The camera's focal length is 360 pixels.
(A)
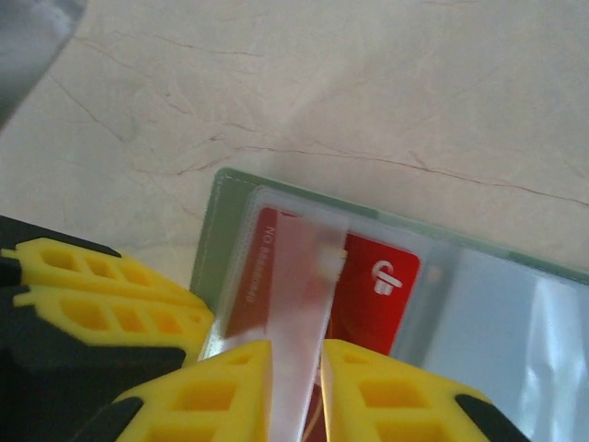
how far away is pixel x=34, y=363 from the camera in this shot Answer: 6.4 cm
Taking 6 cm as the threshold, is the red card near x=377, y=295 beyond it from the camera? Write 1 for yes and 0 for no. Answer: 1
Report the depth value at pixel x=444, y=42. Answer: 11.7 cm
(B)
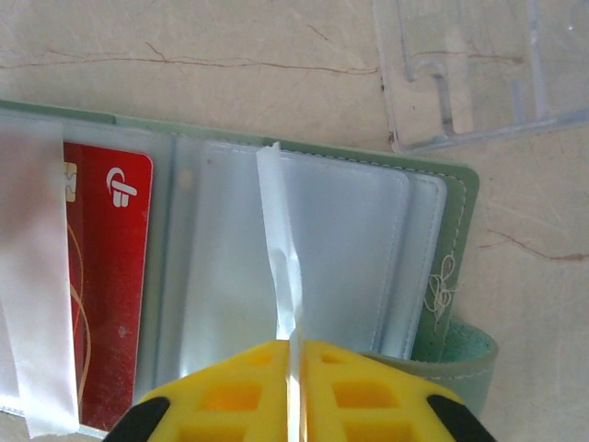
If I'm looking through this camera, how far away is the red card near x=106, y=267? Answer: 10.3 cm
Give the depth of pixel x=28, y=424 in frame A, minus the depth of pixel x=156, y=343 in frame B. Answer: -4.1 cm
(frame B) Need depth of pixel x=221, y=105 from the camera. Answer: 10.4 cm
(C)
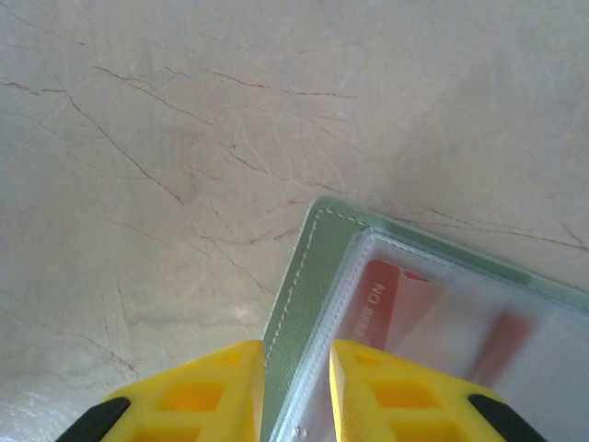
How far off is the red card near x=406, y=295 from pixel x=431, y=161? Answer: 3.8 cm
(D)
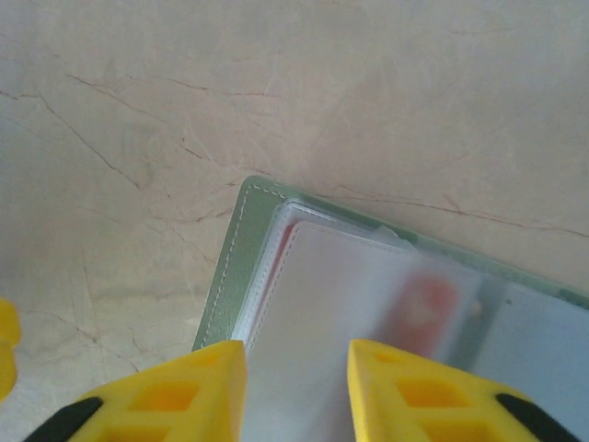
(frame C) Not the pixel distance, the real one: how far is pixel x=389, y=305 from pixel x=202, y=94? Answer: 8.6 cm
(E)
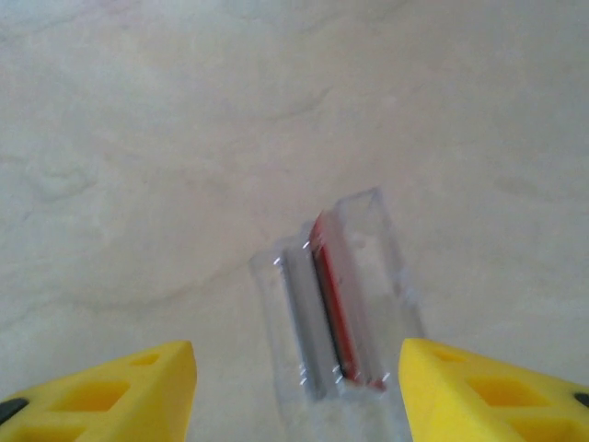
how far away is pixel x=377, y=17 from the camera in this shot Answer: 31.9 cm
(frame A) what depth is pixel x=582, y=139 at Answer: 11.1 cm
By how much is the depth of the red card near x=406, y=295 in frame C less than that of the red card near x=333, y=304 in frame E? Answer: 16.0 cm
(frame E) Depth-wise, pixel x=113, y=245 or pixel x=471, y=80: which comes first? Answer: pixel x=471, y=80
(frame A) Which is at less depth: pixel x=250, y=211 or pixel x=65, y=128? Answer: pixel x=250, y=211
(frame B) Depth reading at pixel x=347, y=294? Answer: 9.9 cm
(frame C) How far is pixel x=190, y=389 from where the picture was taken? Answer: 7.1 cm
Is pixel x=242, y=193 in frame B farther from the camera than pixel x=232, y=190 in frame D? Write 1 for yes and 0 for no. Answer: 0
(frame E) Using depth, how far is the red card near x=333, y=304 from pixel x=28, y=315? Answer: 29.0 cm
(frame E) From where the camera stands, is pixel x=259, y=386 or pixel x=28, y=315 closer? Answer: pixel x=259, y=386
